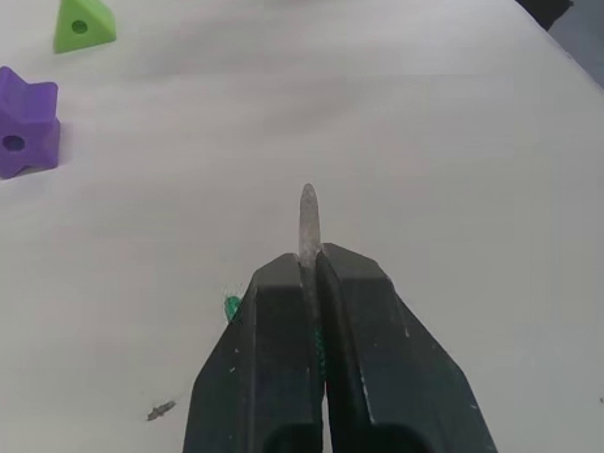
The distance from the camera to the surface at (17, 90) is 185 millimetres.
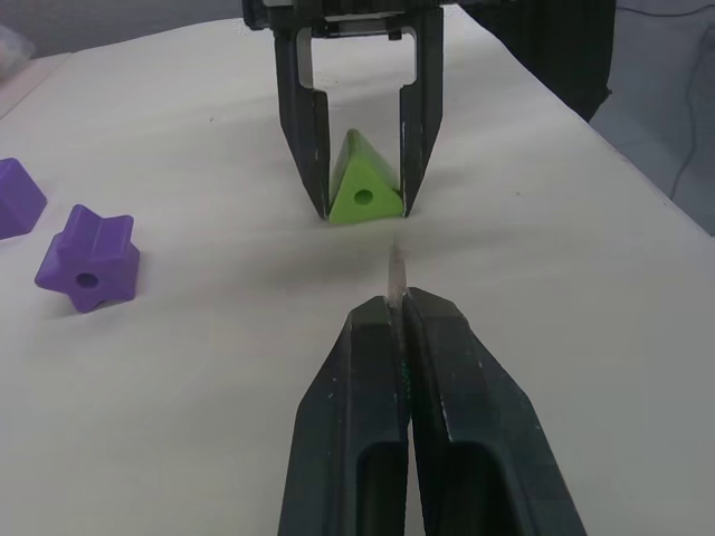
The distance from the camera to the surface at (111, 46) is 480 millimetres.
